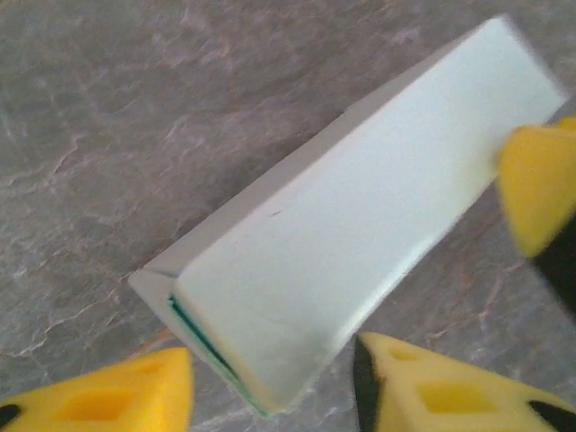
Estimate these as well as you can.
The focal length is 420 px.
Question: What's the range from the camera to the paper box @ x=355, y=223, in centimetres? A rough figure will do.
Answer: I'd estimate 11 centimetres.

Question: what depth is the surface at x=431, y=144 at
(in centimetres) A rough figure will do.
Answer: 13 centimetres, roughly.

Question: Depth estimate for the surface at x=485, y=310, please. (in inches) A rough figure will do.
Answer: I'd estimate 11 inches.

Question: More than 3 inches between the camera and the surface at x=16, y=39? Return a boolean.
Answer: True

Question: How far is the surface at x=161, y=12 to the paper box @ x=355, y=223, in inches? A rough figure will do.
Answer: Straight line: 6 inches.

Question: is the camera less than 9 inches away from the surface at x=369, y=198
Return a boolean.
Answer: True

